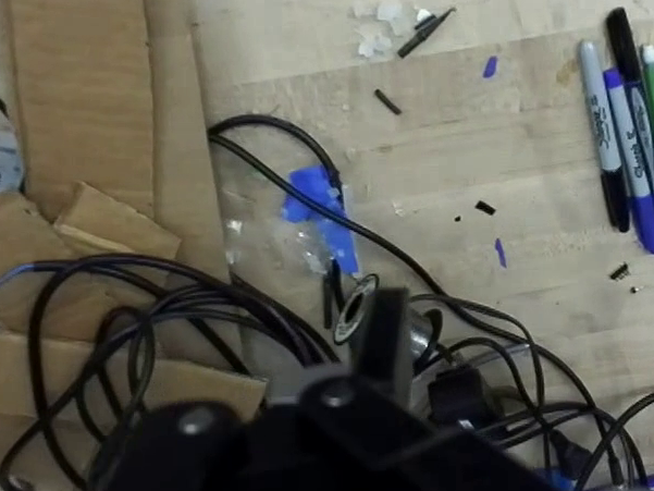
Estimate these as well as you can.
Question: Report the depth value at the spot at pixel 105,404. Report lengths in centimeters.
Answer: From the viewpoint of this photo, the spot at pixel 105,404 is 57.2 centimeters away.

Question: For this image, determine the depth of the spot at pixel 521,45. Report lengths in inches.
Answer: The estimated depth of the spot at pixel 521,45 from the camera is 18.5 inches.

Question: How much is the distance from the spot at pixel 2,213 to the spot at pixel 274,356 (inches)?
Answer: The segment joining the spot at pixel 2,213 and the spot at pixel 274,356 has a length of 7.7 inches.

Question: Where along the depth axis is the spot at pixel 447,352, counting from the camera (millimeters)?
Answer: Seen from the camera, the spot at pixel 447,352 lies at a depth of 574 millimeters.

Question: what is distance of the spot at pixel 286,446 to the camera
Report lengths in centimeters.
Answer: The range from the camera to the spot at pixel 286,446 is 11.4 centimeters.

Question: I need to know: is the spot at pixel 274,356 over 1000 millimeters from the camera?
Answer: no

